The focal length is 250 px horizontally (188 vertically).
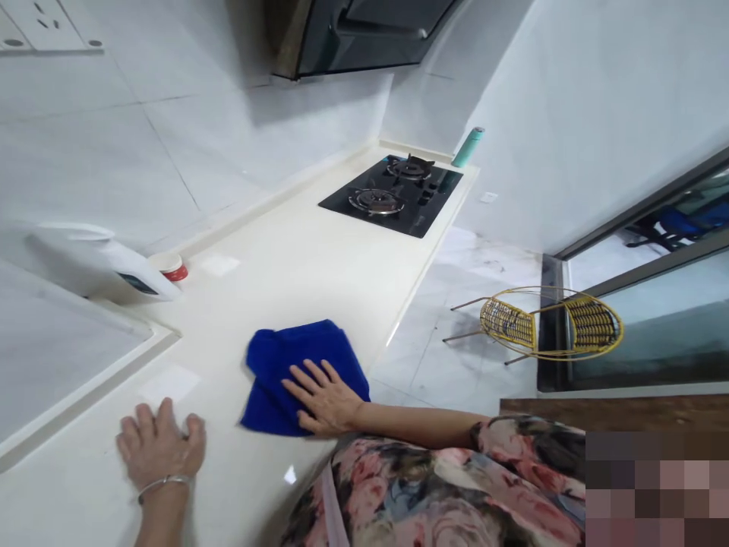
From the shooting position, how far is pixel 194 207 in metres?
0.58

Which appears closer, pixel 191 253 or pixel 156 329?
pixel 156 329

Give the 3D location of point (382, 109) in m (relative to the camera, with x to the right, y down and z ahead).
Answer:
(0.083, -1.040, 1.200)

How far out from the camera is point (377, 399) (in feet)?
3.85

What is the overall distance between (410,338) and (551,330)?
999 mm

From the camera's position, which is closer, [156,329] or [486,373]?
[156,329]

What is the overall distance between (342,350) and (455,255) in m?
1.74

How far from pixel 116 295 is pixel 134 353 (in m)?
0.19

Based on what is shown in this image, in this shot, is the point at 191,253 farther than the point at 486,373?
No

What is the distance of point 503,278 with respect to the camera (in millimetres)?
1957

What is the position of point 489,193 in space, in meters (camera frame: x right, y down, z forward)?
(0.930, -0.793, 1.909)

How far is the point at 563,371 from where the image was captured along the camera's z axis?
1.48m

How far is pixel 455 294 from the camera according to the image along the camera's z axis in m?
1.75

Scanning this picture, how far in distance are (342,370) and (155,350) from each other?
1.185 ft

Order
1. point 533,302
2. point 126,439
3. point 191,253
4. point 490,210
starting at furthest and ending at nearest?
point 490,210
point 533,302
point 191,253
point 126,439

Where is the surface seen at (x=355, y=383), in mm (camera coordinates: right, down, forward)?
(-19, 285, 484)

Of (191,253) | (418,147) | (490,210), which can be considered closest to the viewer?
(191,253)

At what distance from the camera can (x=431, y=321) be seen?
5.036ft

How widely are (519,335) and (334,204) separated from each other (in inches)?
49.70

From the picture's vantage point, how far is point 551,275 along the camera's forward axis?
2.08m

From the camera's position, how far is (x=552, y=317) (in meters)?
1.76

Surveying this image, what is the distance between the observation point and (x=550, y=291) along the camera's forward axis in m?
1.91

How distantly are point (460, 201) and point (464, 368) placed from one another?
3.630 feet
